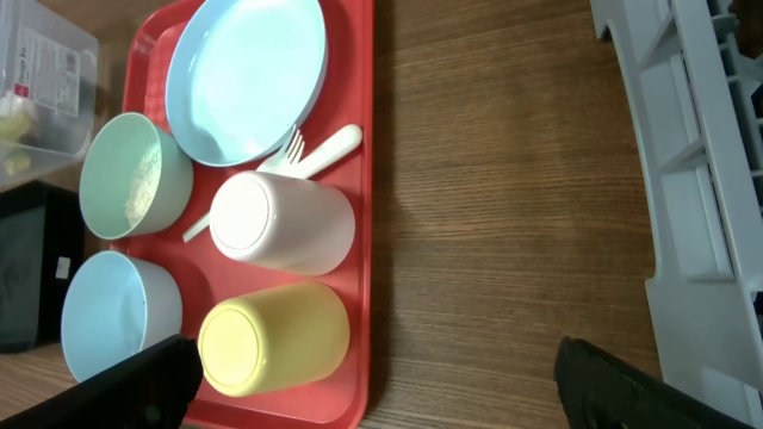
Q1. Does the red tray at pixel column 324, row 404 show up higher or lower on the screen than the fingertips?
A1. lower

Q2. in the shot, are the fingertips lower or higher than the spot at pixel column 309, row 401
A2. higher

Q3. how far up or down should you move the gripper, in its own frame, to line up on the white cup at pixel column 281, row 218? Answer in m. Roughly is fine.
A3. down: 0.03

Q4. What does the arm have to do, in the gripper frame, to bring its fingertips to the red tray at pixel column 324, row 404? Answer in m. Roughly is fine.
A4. left: 0.04; down: 0.18; forward: 0.13

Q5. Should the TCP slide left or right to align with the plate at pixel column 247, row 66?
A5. left

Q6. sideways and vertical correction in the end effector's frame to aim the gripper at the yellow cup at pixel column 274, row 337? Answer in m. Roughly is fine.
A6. left: 0.06; down: 0.09

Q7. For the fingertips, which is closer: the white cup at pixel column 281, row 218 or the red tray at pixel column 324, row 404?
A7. white cup

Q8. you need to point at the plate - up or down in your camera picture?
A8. up

